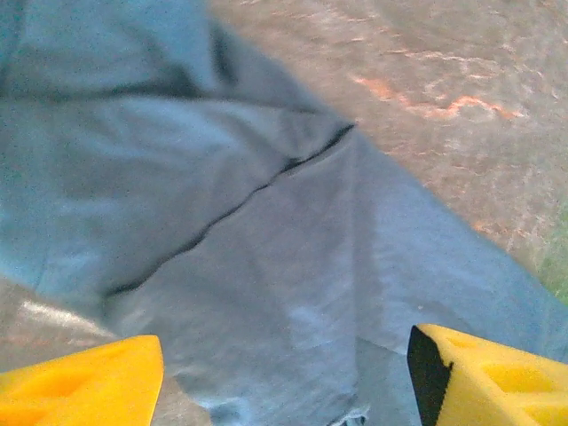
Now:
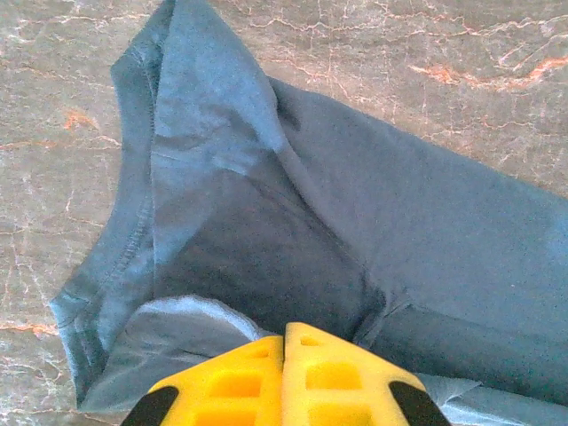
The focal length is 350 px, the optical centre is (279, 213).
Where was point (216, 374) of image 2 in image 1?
on the gripper
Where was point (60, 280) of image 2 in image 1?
out of view
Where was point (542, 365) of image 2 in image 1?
hidden
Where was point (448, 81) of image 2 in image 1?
[383, 98]
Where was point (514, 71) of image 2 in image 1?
[436, 100]
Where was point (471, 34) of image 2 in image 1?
[406, 55]
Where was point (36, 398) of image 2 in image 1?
out of view
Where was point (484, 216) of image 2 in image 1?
[402, 243]
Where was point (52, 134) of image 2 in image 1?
out of view
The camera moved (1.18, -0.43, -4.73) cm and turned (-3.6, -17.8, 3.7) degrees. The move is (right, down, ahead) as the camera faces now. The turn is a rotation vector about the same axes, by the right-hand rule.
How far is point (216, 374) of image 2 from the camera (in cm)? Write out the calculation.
In image 1: it moves with the camera, so can't triangulate
Depth ≈ 6.9 cm
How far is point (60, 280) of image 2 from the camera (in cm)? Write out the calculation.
In image 1: out of view, so can't triangulate
Depth ≈ 23.6 cm
